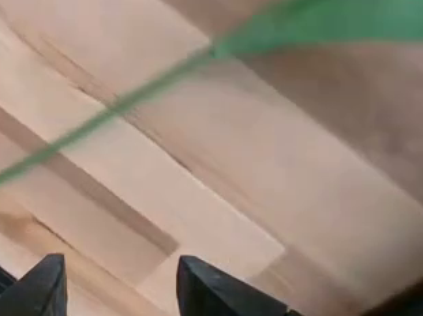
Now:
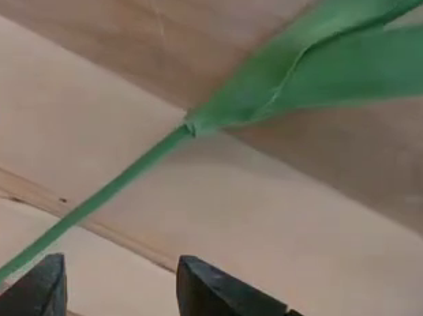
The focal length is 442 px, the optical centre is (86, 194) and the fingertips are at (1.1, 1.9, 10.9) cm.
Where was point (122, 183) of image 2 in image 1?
[157, 86]
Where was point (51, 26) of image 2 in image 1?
out of view
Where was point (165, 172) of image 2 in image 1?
[193, 84]
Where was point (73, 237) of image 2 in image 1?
[114, 125]
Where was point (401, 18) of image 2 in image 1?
out of view
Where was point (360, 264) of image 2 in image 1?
[330, 189]
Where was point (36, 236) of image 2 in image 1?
[88, 119]
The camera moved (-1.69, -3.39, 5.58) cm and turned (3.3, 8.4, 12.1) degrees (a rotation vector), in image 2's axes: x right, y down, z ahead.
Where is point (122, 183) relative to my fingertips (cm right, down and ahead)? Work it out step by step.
In image 1: (157, 86)
Lens distortion: small
With the camera's turn undone = (157, 86) rotated by (-3.3, -8.4, -12.1) degrees = (71, 108)
Disparity in y = 108 - 183 = -75 px
Pixels from centre = 108 - 194 = -86 px
Depth = (focal length * move down - pixels from centre * move ahead) / disparity = (442 * (-3.39) - (-86) * 5.58) / (-75) = (-1498.38 - (-479.88)) / (-75) = -1018.5 / (-75) = 13.6 cm
Right of the camera = (x - centre x) * depth / focal length = (122 - 86) * 13.6 / 442 = 1.1 cm
Down from the camera = (y - centre y) * depth / focal length = (183 - 194) * 13.6 / 442 = -0.3 cm
From the fingertips = (right, down, depth) - fingertips = (1.1, -0.3, 13.6) - (1.1, 1.9, 10.9) = (0.0, -2.2, 2.7) cm
Is that point where the fingertips would close? no
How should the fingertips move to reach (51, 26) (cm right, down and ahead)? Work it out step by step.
In image 1: out of view, so can't triangulate
Depth ~ 12.1 cm
Right of the camera = (x - centre x) * depth / focal length = (51 - 86) * 12.1 / 442 = -1.0 cm
Down from the camera = (y - centre y) * depth / focal length = (26 - 194) * 12.1 / 442 = -4.6 cm
From the fingertips = (right, down, depth) - fingertips = (-1.0, -4.6, 12.1) - (1.1, 1.9, 10.9) = (-2.1, -6.5, 1.2) cm
Is that point where the fingertips would close? no
